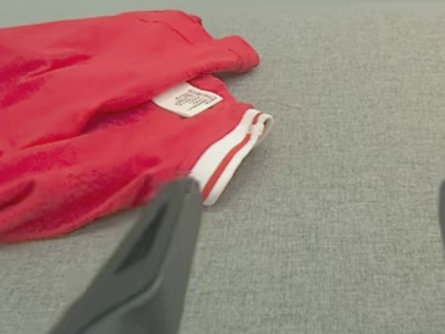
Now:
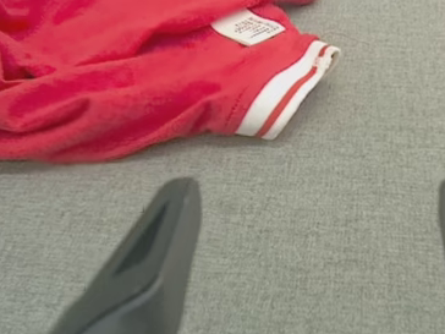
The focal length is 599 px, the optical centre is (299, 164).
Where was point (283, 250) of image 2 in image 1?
[222, 310]
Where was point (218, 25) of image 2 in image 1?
[159, 99]
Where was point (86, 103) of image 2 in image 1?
[32, 184]
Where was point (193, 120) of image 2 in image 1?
[135, 193]
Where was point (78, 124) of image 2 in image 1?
[25, 204]
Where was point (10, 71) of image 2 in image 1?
out of view
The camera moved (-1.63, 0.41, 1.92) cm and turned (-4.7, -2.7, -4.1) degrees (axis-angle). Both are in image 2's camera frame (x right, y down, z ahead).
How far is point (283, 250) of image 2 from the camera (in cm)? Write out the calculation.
Match in image 1: (222, 310)
Lens distortion: small
With the camera's turn undone = (222, 310) rotated by (4.7, 2.7, 4.1) degrees = (243, 254)
Disparity in x = 243 - 283 = -40 px
Pixels from centre = 243 - 299 = -56 px
Depth = (focal length · move right - pixels from centre · move ahead) / disparity = (599 · (-1.63) - (-56) · 1.92) / (-40) = (-976.37 - (-107.52)) / (-40) = -868.85 / (-40) = 21.7 cm
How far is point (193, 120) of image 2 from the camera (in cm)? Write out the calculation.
Match in image 1: (135, 193)
Lens distortion: small
With the camera's turn undone = (135, 193) rotated by (4.7, 2.7, 4.1) degrees = (165, 133)
Disparity in x = 165 - 193 = -28 px
Pixels from centre = 165 - 299 = -134 px
Depth = (focal length · move right - pixels from centre · move ahead) / disparity = (599 · (-1.63) - (-134) · 1.92) / (-28) = (-976.37 - (-257.28)) / (-28) = -719.09 / (-28) = 25.7 cm
